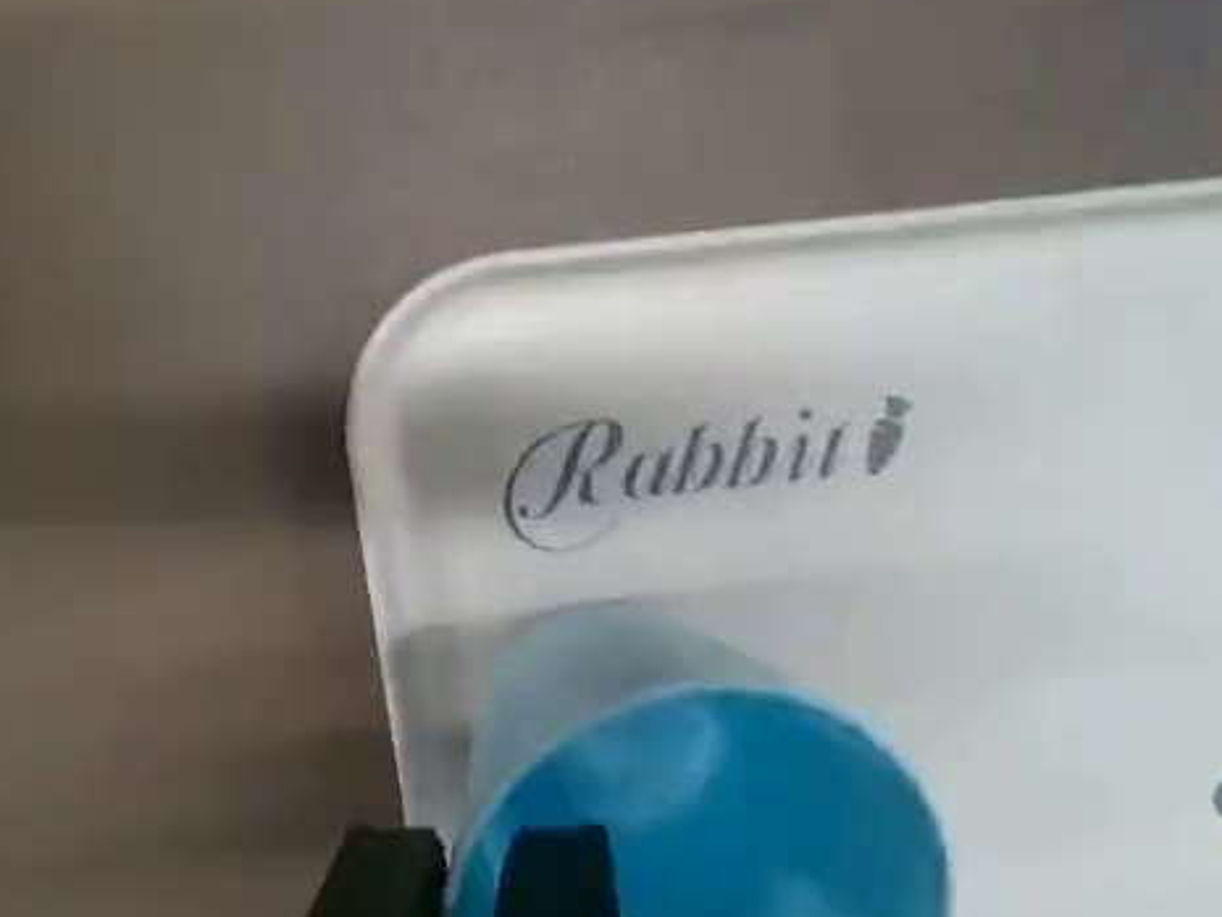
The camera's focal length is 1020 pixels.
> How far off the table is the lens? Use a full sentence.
The camera is 21.6cm above the table.
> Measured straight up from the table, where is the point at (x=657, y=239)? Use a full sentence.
The point at (x=657, y=239) is 0.0cm above the table.
